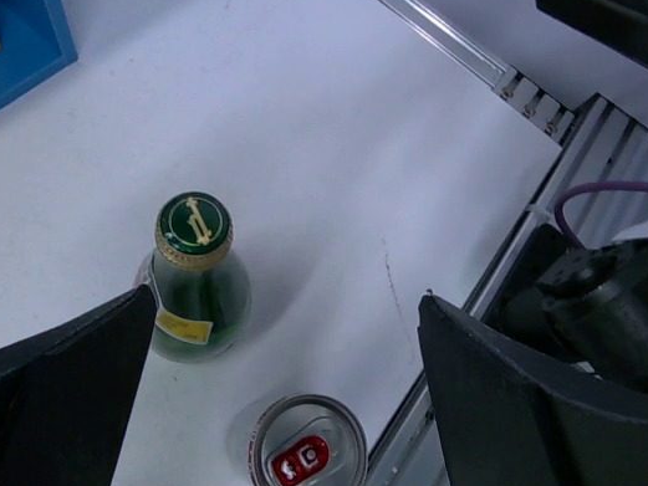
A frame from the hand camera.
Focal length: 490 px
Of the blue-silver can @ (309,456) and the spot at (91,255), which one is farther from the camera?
The spot at (91,255) is further away.
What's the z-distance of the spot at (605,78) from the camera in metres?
It's roughly 0.513 meters from the lens.
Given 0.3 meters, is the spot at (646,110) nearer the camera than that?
No
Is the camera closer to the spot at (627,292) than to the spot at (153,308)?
No
